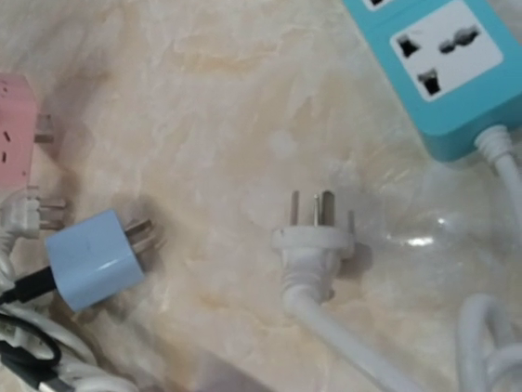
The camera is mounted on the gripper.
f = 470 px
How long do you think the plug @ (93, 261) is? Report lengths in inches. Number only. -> 2.3
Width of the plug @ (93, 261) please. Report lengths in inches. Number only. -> 1.6
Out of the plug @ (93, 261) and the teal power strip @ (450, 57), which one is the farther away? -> plug
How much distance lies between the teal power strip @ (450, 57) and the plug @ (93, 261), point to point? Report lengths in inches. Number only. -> 7.4
